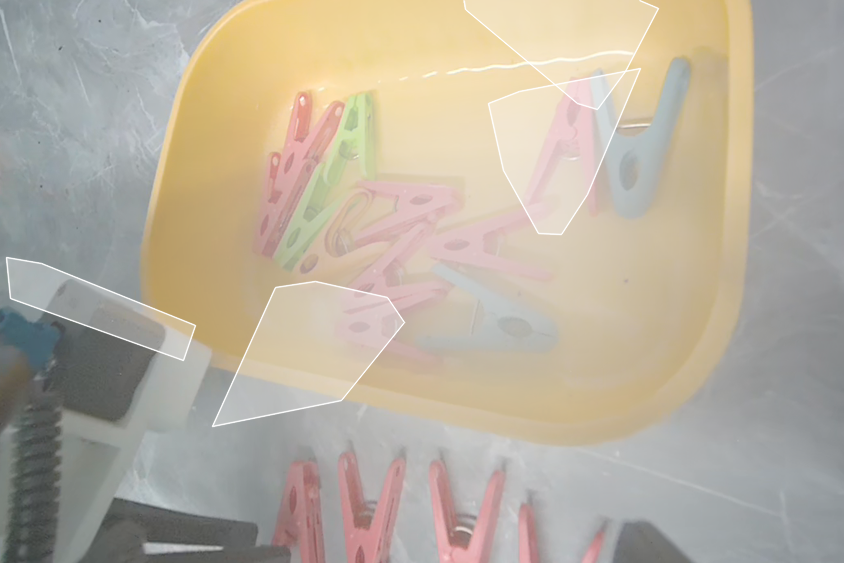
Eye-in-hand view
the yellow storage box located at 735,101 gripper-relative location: 10.1 centimetres to the right / 5.3 centimetres up / 8.9 centimetres forward
